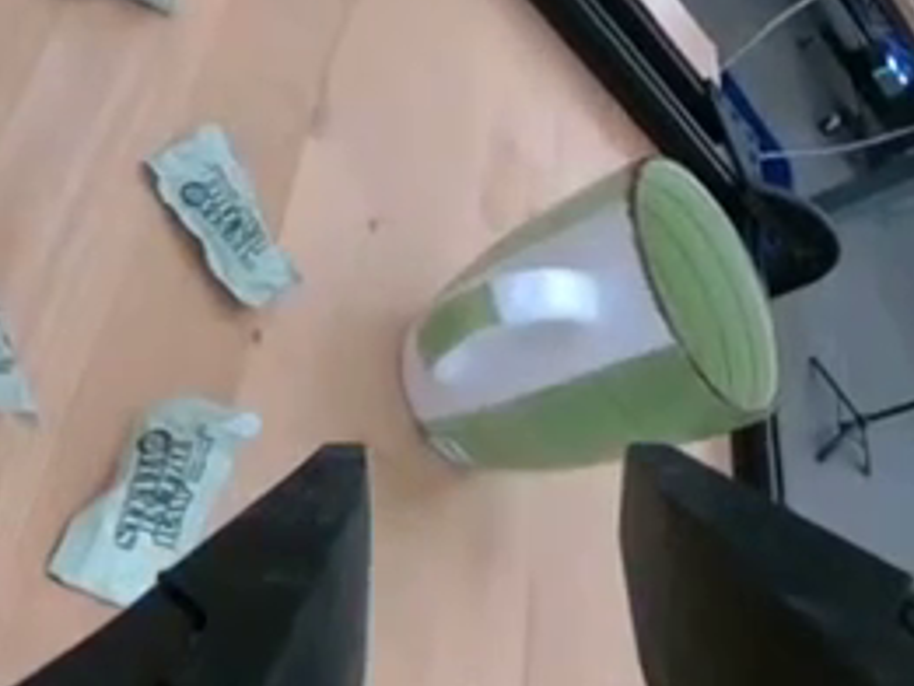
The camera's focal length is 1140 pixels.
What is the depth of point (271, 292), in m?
0.347
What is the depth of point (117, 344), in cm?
30.0
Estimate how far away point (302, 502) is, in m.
0.090
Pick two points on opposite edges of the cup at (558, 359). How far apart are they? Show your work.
Actual size ≈ 12.4 cm
Endpoints: (420, 429), (755, 261)
Size in pixels = √((755 − 420)² + (429 − 261)²) = 375 px
